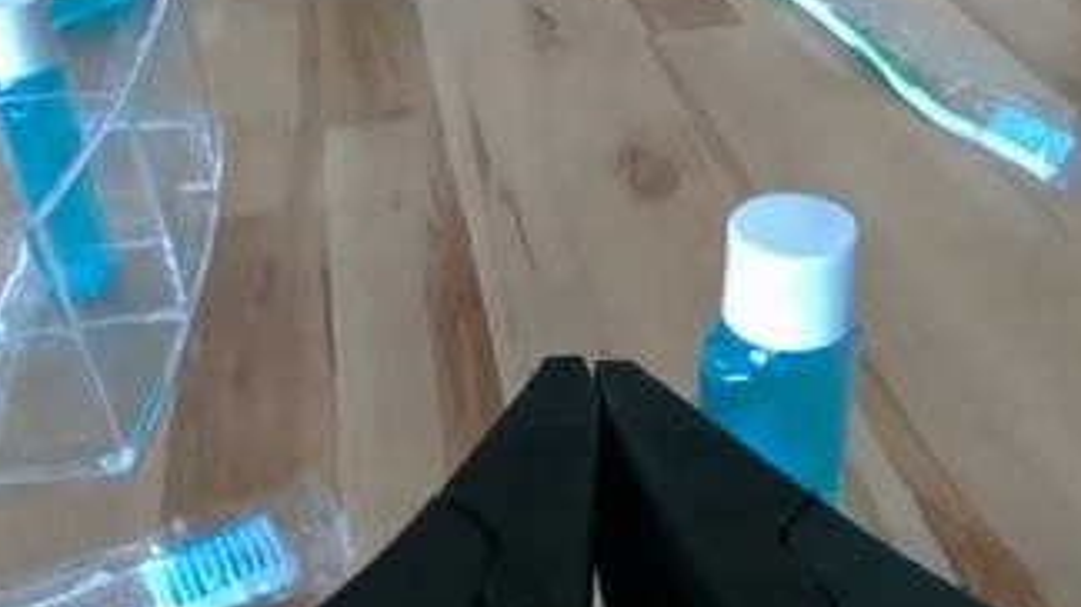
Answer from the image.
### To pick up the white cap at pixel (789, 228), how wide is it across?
0.9 in

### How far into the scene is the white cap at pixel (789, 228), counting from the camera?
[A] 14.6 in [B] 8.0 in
B

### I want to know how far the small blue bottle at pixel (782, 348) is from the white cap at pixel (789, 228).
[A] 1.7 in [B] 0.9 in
B

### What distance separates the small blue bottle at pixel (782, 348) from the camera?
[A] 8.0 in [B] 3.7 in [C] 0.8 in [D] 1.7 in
A

